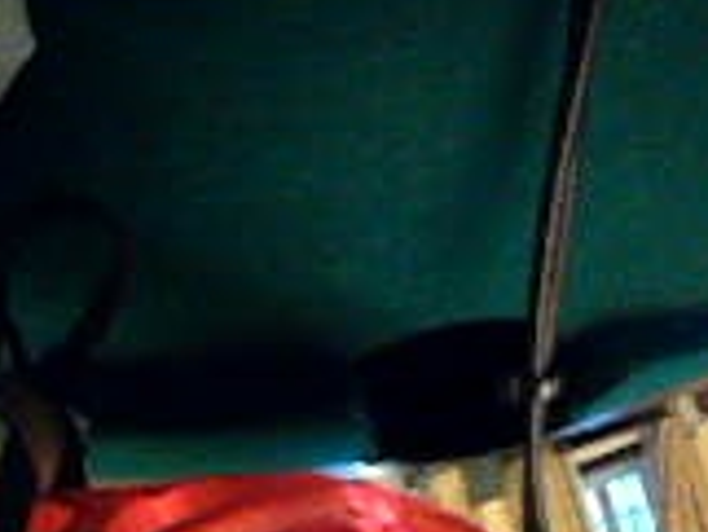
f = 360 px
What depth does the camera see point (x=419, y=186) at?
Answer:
Approx. 3.6in.
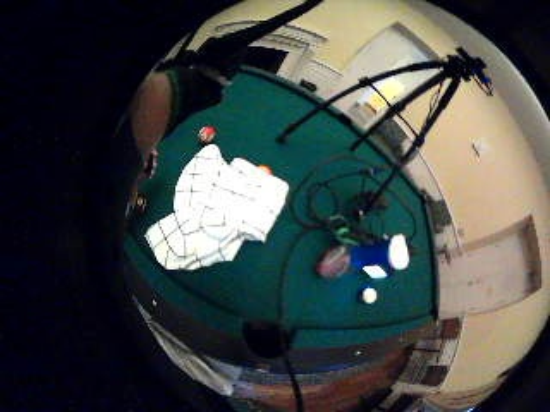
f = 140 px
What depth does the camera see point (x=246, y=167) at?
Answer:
Approx. 13.9in.
